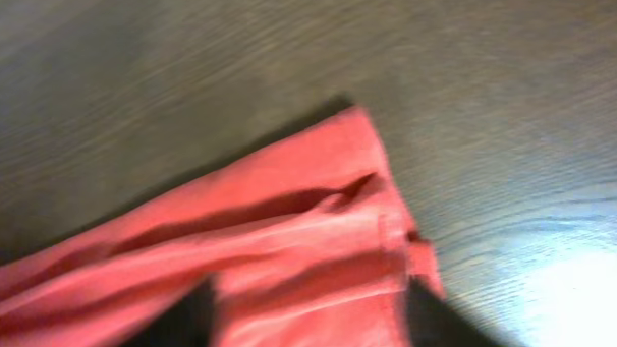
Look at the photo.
Is the distance from the camera to the spot at 579,220 greater than the distance to the spot at 29,136? Answer in JSON.
Answer:
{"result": false}
Give the depth of the spot at 234,239 relative to the camera. Measure in mm. Answer in JSON.
Answer:
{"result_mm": 221}
So which is further, the spot at 592,32 or the spot at 166,290? Answer in JSON.
Answer:
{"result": "spot at 166,290"}
Could you estimate how far the spot at 219,143 is from the camera (mm)? Answer in JSON.
Answer:
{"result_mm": 234}
does the camera sit more than 100 mm from the spot at 231,33
Answer in JSON.
Answer:
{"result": true}
